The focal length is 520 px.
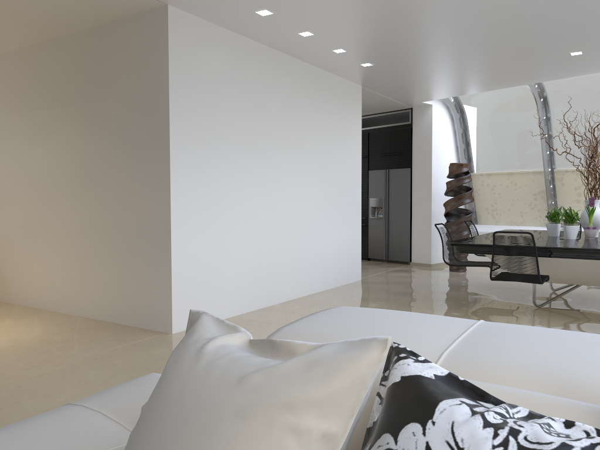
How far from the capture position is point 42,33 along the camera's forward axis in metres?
5.30

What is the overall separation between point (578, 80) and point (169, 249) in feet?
22.8

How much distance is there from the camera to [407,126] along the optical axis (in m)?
9.62

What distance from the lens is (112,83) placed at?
4.97m

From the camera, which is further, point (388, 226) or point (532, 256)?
point (388, 226)

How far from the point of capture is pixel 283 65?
6016mm

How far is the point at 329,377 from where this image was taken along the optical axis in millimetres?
803

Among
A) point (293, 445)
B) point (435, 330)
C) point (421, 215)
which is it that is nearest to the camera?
point (293, 445)

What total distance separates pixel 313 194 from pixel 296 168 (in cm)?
49

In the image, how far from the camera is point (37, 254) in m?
5.77

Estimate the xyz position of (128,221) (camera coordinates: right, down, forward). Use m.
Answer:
(-1.62, -0.04, 4.92)

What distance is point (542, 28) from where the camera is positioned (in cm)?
518

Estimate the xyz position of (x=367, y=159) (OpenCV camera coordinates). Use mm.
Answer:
(1338, -1315, 10363)

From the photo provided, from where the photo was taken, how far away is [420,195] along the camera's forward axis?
9.47 m

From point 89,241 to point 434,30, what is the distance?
161 inches

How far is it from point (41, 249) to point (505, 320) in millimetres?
4957

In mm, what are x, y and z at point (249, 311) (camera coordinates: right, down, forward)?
(-544, 928, 5581)

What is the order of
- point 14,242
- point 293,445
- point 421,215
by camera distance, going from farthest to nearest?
point 421,215
point 14,242
point 293,445

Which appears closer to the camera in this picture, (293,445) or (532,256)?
(293,445)

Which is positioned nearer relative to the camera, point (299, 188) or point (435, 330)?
point (435, 330)

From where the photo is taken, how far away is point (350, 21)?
496 centimetres

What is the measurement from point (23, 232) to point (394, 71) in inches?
196

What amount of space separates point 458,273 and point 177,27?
597cm
